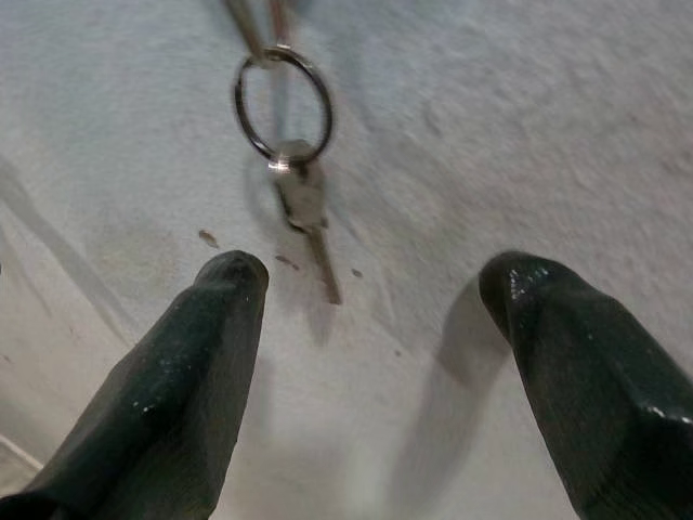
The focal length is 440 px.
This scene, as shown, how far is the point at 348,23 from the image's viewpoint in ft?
0.293

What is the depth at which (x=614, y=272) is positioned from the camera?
0.090 m

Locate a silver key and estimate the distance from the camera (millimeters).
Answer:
(308, 221), 128 millimeters

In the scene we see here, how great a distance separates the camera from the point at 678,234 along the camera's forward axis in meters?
0.080

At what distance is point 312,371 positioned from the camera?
179mm

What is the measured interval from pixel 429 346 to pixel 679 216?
0.243 ft

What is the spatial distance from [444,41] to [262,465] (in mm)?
267

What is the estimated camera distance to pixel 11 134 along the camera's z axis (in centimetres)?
18.9

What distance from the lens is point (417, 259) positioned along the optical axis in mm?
116

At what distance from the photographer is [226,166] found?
132 millimetres

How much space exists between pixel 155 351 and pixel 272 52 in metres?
0.073

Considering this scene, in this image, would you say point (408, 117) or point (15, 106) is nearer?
point (408, 117)

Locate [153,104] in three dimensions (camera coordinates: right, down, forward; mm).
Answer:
(-59, -46, 134)

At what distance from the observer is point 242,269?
9.7 centimetres

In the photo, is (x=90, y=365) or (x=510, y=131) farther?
(x=90, y=365)

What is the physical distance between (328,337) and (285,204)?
5.7 centimetres

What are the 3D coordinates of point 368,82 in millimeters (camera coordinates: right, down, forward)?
(5, -37, 94)

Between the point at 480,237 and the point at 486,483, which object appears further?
the point at 486,483
